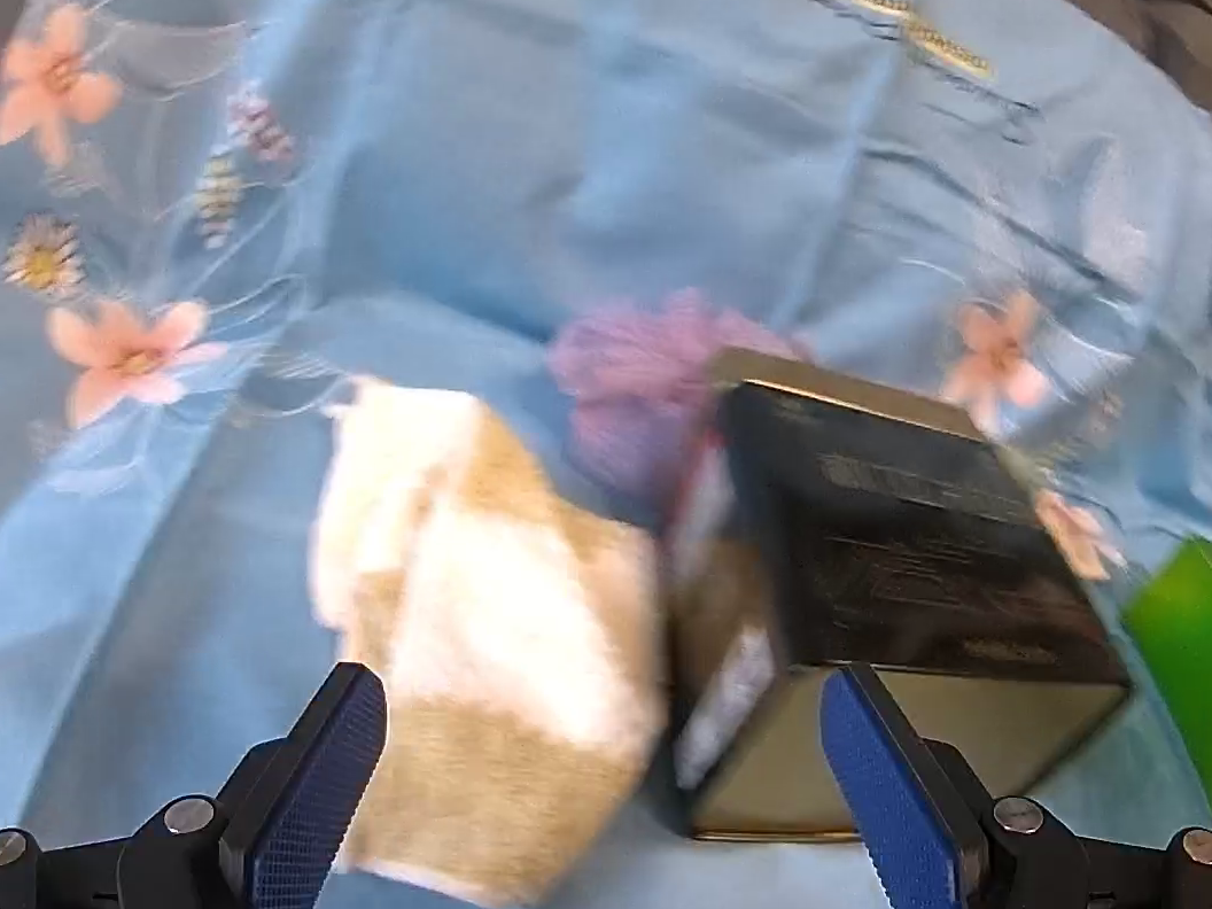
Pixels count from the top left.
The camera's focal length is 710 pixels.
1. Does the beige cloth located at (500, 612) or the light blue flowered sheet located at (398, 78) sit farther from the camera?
The light blue flowered sheet, by depth.
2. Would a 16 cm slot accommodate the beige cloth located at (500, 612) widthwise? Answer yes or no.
yes
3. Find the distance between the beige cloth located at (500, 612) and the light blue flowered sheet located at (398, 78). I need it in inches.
Close to 10.7 in.
